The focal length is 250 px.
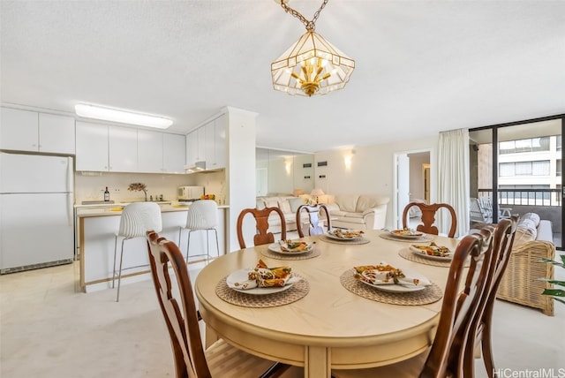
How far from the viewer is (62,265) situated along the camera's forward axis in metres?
3.58

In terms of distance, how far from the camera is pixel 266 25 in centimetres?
173

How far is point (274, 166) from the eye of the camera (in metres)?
7.54

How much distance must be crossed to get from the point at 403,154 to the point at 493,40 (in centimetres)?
471

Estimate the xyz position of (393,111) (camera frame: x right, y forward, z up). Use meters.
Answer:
(1.66, 3.75, 1.16)

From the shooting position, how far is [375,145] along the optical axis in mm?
6602

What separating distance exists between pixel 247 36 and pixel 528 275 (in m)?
3.09

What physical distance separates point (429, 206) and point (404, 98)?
1649mm

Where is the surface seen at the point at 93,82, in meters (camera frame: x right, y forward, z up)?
(-2.00, 2.63, 1.12)

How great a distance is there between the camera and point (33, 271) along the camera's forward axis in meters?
3.31

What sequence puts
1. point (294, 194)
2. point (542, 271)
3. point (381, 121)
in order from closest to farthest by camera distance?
1. point (542, 271)
2. point (381, 121)
3. point (294, 194)

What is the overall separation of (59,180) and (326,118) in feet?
13.3

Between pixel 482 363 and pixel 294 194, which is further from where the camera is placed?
pixel 294 194

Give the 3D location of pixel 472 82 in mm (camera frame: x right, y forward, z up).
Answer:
(2056, 2695, 1150)

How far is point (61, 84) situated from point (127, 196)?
256 centimetres

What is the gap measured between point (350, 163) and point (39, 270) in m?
6.68

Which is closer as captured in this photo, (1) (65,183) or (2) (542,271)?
(2) (542,271)

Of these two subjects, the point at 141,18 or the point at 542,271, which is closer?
the point at 141,18

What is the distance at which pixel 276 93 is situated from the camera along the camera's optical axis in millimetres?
2973

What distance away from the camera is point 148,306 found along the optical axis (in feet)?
7.70

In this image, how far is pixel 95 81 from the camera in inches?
103

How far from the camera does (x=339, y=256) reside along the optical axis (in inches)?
55.1

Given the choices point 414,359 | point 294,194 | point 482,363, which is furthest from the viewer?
point 294,194
